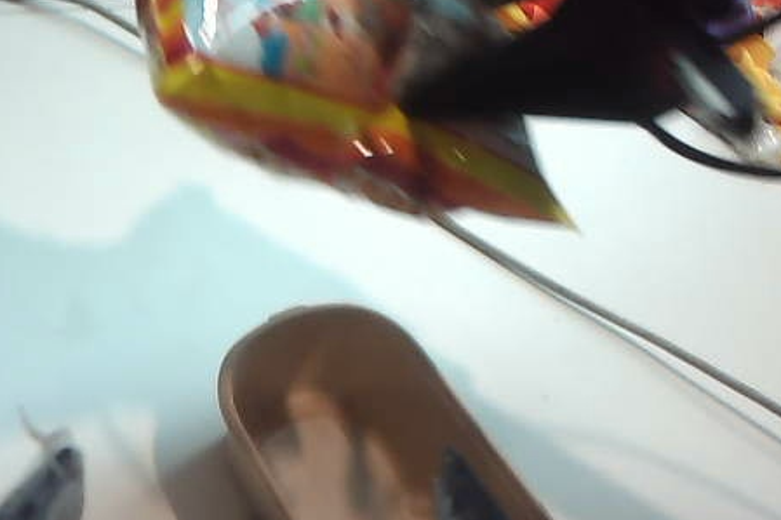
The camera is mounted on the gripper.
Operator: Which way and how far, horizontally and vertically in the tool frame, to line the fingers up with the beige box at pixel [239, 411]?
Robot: left 1.3 in, down 7.3 in
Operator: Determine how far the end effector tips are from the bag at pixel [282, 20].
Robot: about 5.7 in
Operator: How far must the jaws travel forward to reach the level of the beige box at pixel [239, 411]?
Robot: about 7.3 in
